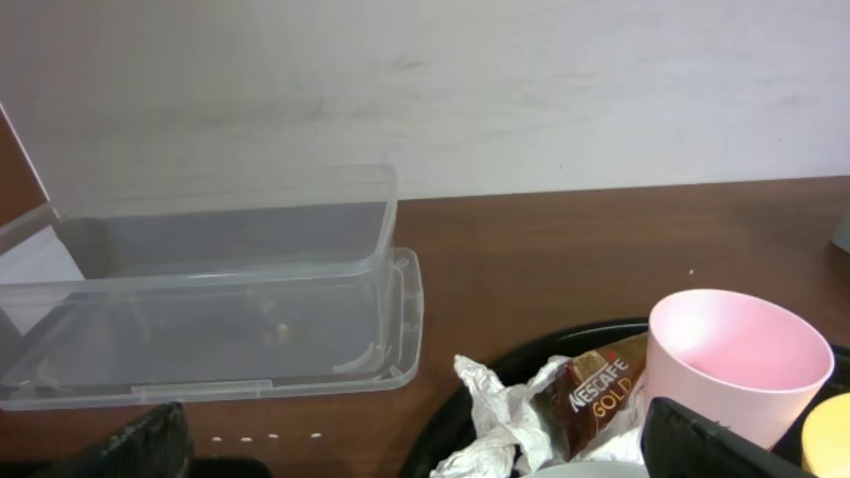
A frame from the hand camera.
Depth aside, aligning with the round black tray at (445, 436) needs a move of 0.016 meters to the right and 0.146 meters down.
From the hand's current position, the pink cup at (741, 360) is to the right.
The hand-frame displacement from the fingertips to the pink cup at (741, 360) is 0.179 meters to the right, 0.091 meters down and 0.136 meters forward.
